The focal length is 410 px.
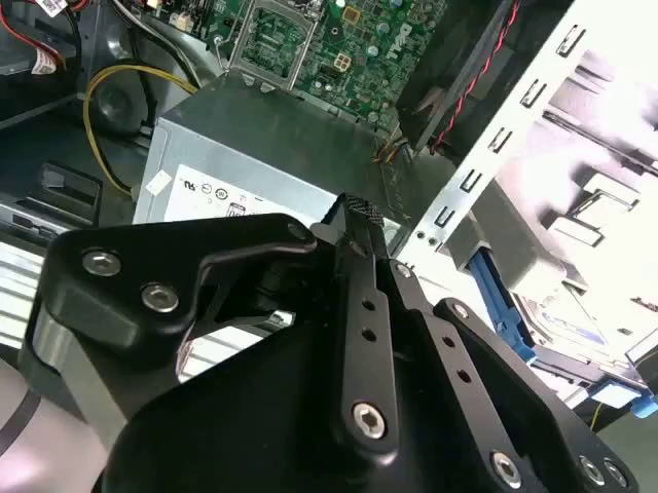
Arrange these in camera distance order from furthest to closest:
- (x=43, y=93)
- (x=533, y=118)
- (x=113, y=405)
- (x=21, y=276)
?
(x=21, y=276) > (x=43, y=93) > (x=533, y=118) > (x=113, y=405)

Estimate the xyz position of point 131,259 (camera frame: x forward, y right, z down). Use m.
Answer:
(0.078, -0.037, 0.003)

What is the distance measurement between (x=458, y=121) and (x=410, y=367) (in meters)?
0.134

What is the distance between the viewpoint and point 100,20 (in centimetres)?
30.2

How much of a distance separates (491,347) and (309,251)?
0.175ft

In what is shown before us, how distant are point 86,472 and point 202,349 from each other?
171 mm

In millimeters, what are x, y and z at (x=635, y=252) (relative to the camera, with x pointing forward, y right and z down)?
(410, 314, 8)

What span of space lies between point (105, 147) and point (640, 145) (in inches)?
17.68

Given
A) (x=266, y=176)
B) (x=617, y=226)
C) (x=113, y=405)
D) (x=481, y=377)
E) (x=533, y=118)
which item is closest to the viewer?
(x=113, y=405)

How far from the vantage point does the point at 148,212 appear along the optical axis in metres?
0.224

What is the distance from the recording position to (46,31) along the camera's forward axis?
0.303m

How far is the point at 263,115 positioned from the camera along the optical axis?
260 millimetres

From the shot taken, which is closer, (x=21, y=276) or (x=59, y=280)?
(x=59, y=280)

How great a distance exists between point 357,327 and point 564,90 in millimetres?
331

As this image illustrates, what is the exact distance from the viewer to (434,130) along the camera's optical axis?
19.5cm

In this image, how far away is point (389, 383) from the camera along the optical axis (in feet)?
0.239

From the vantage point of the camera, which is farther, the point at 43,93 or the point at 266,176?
the point at 43,93

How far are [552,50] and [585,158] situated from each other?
0.774 ft

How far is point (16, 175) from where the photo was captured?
0.251 meters

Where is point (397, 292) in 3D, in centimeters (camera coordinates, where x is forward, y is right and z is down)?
(11.4, 2.0, 1.3)

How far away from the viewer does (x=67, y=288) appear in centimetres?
6.7

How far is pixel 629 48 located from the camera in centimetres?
31.1

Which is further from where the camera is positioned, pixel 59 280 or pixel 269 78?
pixel 269 78
